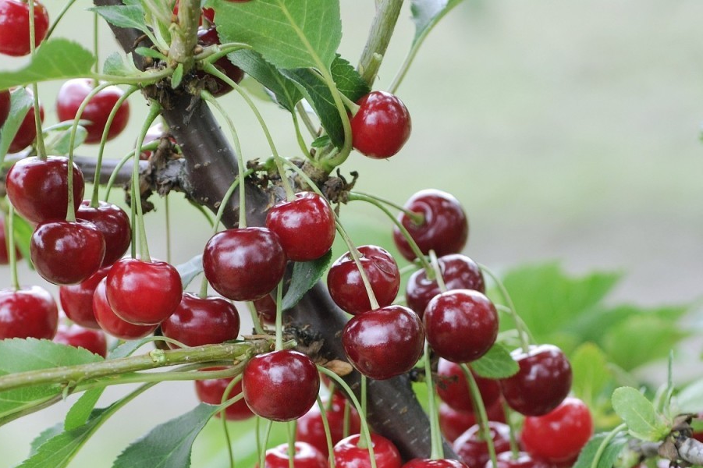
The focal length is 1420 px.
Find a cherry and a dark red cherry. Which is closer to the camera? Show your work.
Cherry: pixel (384, 341), depth ≈ 33.3 cm
Dark red cherry: pixel (19, 314), depth ≈ 38.5 cm
Comparison: 33.3 < 38.5
Answer: cherry
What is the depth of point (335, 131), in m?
0.354
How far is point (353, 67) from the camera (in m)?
0.352
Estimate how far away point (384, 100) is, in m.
0.348
